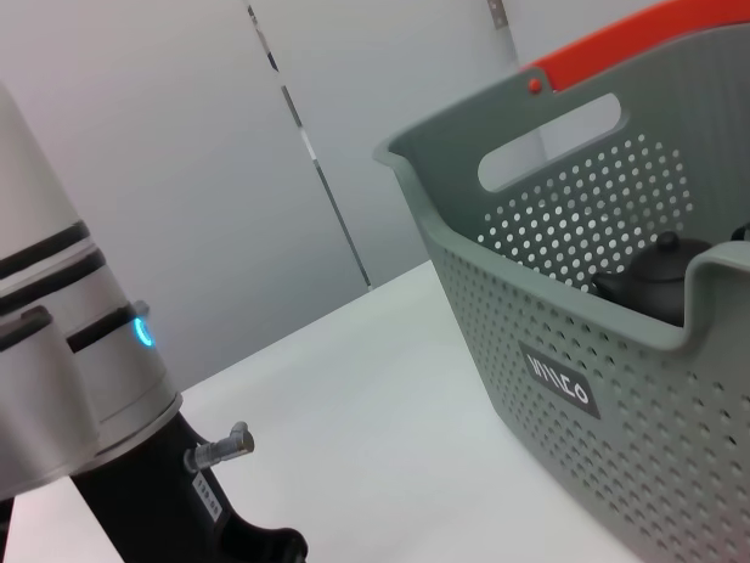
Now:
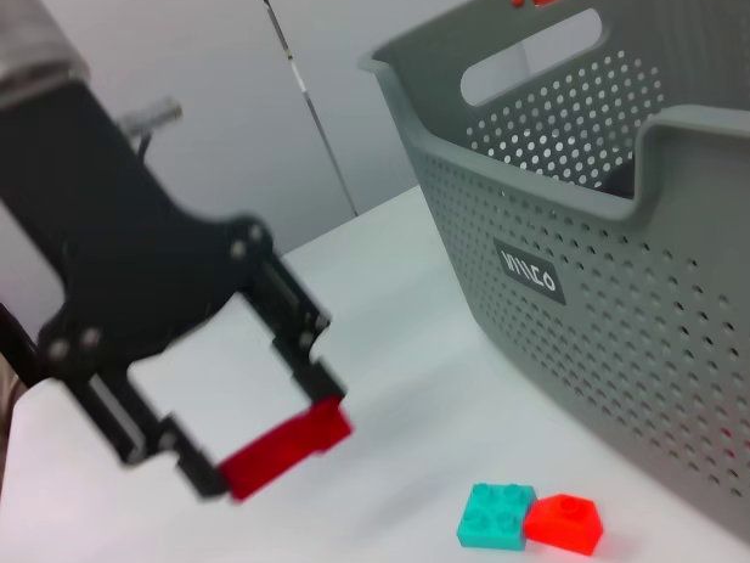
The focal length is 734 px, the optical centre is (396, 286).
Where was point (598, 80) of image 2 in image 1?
[618, 164]
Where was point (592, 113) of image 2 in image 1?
[613, 197]
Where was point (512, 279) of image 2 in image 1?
[539, 383]
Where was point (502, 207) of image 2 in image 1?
[528, 312]
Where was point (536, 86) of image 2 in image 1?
[555, 171]
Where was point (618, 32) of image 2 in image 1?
[637, 116]
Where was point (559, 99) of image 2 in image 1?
[579, 183]
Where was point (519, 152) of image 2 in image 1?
[539, 237]
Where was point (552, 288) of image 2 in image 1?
[584, 401]
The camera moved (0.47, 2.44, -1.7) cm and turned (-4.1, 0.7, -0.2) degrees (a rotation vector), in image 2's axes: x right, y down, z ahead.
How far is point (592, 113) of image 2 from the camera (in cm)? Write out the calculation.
Same point in image 1: (613, 197)
Lens distortion: small
With the camera's turn undone = (613, 197) rotated by (4.1, -0.7, 0.2) degrees = (606, 144)
Disparity in y = 144 - 113 = 31 px
Pixels from centre = 144 - 286 = -142 px
Depth = (focal length * move down - pixels from centre * move ahead) / disparity = (734 * 2.44 - (-142) * (-1.7)) / 31 = (1790.96 - 241.4) / 31 = 1549.56 / 31 = 50.0 cm
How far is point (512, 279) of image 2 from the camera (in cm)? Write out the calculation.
Same point in image 1: (539, 383)
Lens distortion: small
With the camera's turn undone = (539, 383) rotated by (4.1, -0.7, 0.2) degrees = (529, 330)
Disparity in y = 330 - 279 = 51 px
Pixels from centre = 330 - 286 = 44 px
Depth = (focal length * move down - pixels from centre * move ahead) / disparity = (734 * 2.44 - 44 * (-1.7)) / 51 = (1790.96 - (-74.8)) / 51 = 1865.76 / 51 = 36.6 cm
